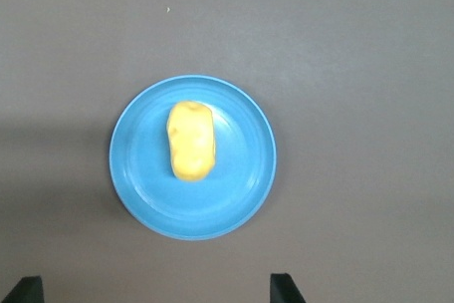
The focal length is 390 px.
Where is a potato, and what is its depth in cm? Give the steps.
Location: (191, 141)
Opposite edges: (188, 100), (194, 181)
Span in pixels = √((194 - 188)² + (181 - 100)²) = 81 px
Physical span ≈ 9.1 cm
Distance from the camera = focal length × physical span / span in pixels = 390 × 9.1 / 81 = 43.8 cm
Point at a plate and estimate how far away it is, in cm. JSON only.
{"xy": [240, 169], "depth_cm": 46.7}
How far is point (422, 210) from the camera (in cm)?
47.6
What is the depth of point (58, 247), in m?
0.492
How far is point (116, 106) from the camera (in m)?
0.471
